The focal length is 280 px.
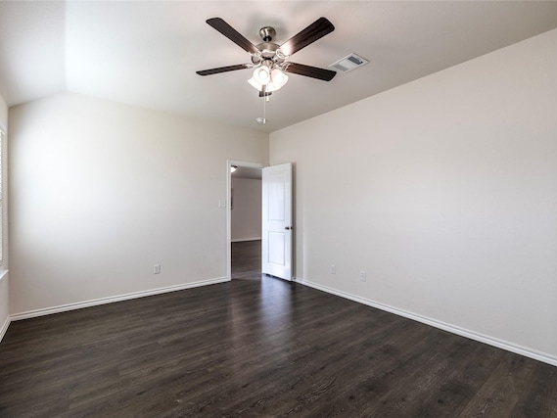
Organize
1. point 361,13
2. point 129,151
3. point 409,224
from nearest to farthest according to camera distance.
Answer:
point 361,13, point 409,224, point 129,151

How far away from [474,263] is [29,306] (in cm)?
477

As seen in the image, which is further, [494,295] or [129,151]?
[129,151]

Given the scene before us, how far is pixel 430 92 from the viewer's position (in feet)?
9.66

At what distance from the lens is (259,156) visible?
509 cm

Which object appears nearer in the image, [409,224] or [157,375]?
[157,375]

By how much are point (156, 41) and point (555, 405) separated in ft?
12.8

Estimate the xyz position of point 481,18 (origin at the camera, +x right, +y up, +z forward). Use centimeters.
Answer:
(150, 142, 203)

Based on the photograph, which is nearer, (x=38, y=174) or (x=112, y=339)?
(x=112, y=339)

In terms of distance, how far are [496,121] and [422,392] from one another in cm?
236

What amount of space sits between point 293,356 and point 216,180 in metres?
3.03

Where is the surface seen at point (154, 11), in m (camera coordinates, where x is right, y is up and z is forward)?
(-0.87, 1.39, 1.94)

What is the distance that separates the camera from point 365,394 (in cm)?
188

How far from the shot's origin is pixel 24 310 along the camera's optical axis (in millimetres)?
3138

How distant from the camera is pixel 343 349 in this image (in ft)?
8.04

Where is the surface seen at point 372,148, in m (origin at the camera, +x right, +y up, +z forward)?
(1.21, 0.78, 3.53)

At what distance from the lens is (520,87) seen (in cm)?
236

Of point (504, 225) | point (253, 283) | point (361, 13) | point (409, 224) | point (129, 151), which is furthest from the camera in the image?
point (253, 283)

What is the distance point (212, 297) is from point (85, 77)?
301 cm

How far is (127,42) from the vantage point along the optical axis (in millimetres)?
2307

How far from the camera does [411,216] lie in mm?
3123

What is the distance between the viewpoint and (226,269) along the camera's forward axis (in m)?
4.66

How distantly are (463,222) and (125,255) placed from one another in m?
4.07
